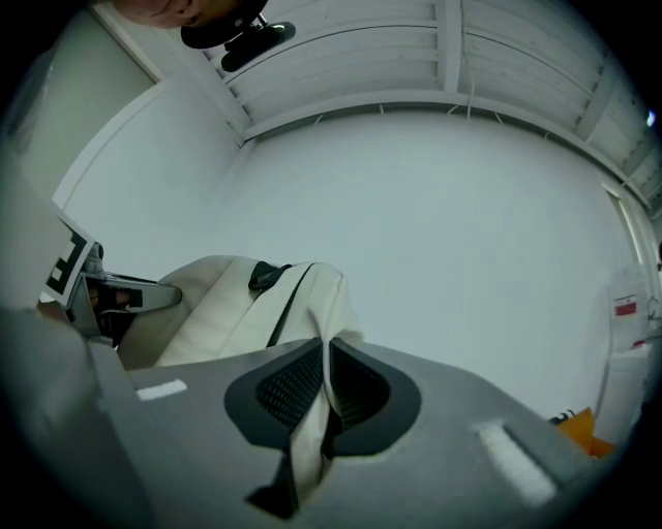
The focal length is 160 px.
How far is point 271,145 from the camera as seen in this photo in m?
1.175

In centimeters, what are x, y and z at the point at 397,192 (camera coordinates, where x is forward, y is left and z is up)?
(65.6, -31.6, 32.7)

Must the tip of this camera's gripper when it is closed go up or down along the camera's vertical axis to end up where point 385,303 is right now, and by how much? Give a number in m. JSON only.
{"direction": "down", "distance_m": 0.090}

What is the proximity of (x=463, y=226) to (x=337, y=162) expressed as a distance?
744mm

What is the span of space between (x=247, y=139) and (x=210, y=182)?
26.51 inches

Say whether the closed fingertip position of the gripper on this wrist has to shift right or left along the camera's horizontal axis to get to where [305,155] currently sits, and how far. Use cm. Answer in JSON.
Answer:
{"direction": "left", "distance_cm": 15.9}

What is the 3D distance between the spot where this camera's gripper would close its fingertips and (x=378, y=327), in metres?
0.469

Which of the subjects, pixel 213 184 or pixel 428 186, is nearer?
pixel 428 186

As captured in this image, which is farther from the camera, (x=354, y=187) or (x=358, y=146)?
(x=358, y=146)

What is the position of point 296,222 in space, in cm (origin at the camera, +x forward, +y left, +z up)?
(75.9, 16.7, 20.3)

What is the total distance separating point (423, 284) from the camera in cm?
50.7

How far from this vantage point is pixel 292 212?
791 mm

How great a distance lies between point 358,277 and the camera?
58.5cm

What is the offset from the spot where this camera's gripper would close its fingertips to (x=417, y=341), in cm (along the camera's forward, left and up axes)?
(34.6, -30.2, -21.1)

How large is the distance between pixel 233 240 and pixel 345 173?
2.530 feet

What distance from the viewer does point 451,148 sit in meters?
0.654

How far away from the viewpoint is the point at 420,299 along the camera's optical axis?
0.495 m

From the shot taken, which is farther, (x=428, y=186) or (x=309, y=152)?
(x=309, y=152)

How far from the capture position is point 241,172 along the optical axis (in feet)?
3.779

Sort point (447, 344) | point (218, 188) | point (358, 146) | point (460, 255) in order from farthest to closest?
1. point (218, 188)
2. point (358, 146)
3. point (460, 255)
4. point (447, 344)

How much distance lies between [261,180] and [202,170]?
0.551m

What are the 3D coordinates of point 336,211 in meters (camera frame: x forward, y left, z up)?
(0.713, -0.033, 0.244)

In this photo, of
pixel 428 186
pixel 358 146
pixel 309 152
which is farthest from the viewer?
pixel 309 152

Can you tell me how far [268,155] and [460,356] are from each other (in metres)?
1.714

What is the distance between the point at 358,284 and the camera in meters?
0.575

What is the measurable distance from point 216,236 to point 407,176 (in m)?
1.221

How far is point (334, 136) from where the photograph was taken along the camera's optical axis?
94.5 centimetres
